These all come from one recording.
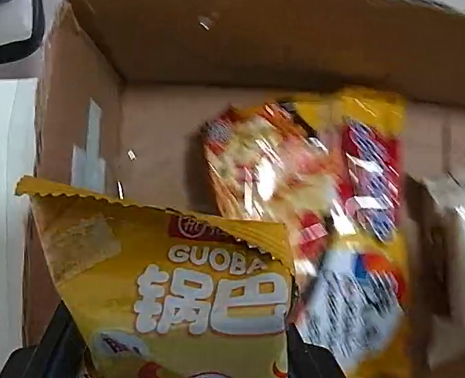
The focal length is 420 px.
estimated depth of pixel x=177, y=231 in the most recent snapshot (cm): 9.0
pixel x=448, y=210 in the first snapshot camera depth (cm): 20.9
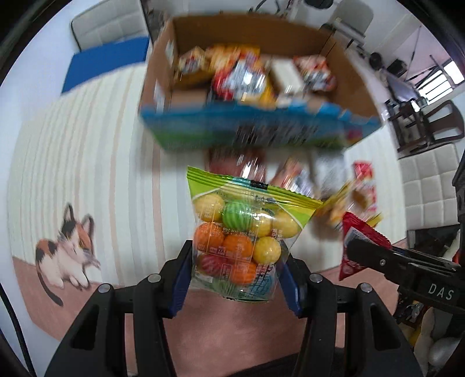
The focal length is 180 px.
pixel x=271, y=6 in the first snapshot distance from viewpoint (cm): 13.6
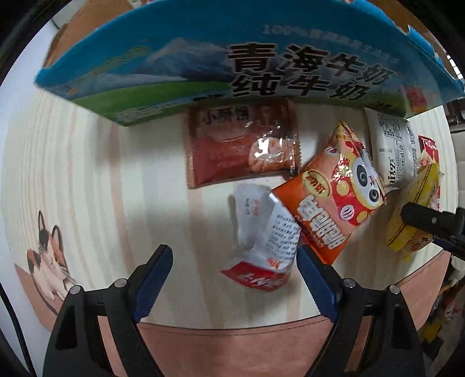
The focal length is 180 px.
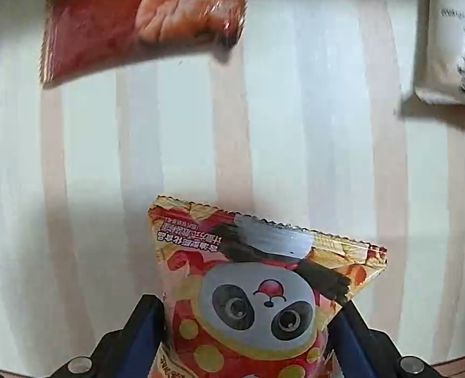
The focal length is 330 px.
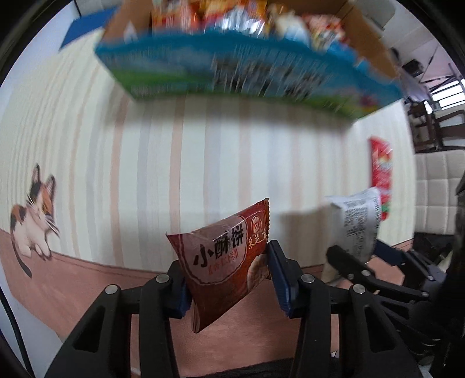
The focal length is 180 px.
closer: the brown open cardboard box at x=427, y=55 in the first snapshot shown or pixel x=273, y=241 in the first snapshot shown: pixel x=273, y=241 in the first snapshot shown
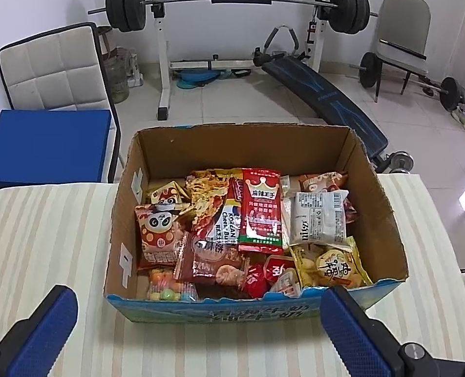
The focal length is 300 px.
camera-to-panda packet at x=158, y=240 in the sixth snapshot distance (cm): 35.0
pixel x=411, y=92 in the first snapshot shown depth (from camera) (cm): 21.4
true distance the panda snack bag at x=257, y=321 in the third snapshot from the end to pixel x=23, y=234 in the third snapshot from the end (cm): 14.1
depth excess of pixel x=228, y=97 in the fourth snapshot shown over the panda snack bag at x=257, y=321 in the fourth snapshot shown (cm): 5.5
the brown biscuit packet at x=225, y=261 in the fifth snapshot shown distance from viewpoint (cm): 8.8
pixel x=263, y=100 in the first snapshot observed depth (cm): 22.4
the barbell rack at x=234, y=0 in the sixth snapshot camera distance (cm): 138.3
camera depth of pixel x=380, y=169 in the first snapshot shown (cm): 20.1
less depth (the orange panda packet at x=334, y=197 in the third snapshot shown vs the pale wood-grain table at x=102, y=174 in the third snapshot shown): orange panda packet
